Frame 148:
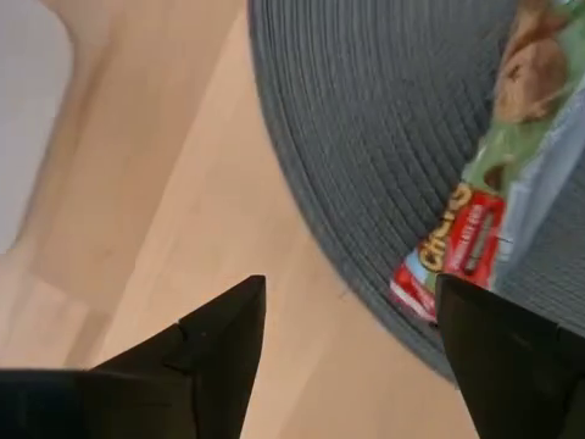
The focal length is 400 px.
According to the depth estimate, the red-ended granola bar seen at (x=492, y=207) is thirteen centimetres from the camera.
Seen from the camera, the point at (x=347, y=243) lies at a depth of sixteen centimetres.
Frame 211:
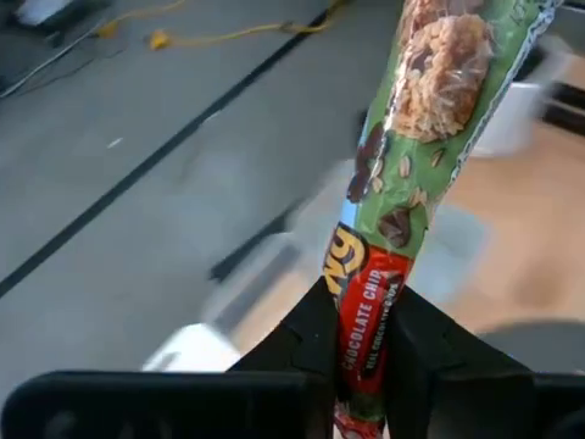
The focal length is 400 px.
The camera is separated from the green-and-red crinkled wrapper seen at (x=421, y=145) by seven centimetres.
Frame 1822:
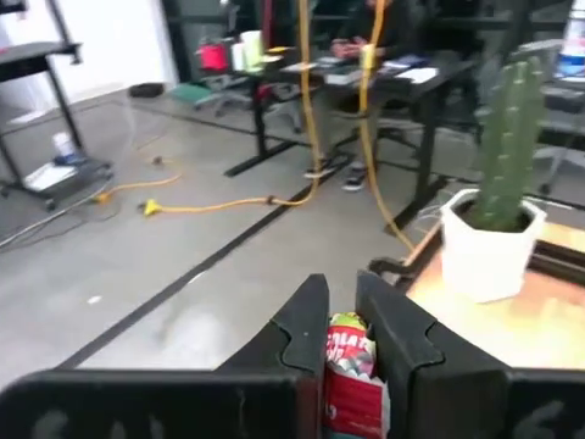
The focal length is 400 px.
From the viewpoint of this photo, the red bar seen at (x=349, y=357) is eight centimetres away.
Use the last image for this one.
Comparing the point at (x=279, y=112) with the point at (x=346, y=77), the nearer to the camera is the point at (x=346, y=77).
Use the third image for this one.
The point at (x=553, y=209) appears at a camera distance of two hundred forty-one centimetres.
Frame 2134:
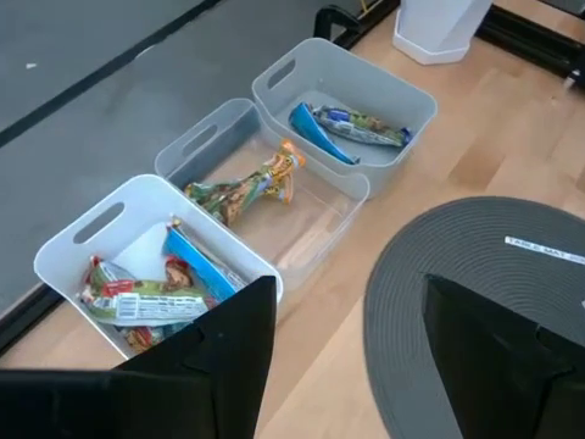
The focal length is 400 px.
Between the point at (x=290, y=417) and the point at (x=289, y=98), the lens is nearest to the point at (x=290, y=417).
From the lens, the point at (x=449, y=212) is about forty-eight centimetres away.
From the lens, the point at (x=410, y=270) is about forty-four centimetres away.
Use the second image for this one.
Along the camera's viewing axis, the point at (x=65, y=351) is one hundred forty-four centimetres out.
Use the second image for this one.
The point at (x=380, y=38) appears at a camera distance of two hundred twenty-four centimetres.
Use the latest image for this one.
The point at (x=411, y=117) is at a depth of fifty centimetres.
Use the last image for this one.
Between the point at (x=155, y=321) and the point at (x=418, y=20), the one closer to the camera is the point at (x=155, y=321).
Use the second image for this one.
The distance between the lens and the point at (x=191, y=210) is one hundred seventy-five centimetres.
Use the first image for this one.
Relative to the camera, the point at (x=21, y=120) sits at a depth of seventeen centimetres.
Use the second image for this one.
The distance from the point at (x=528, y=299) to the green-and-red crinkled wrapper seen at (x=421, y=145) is forty-eight centimetres.
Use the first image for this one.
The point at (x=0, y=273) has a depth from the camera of nineteen centimetres.
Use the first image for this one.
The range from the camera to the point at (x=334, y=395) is seventeen centimetres.
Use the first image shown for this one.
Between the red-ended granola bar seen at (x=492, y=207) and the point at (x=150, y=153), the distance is fourteen centimetres.
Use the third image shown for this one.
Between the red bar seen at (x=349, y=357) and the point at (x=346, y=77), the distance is two hundred sixteen centimetres.
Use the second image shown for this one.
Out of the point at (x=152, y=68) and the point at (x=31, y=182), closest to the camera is the point at (x=31, y=182).
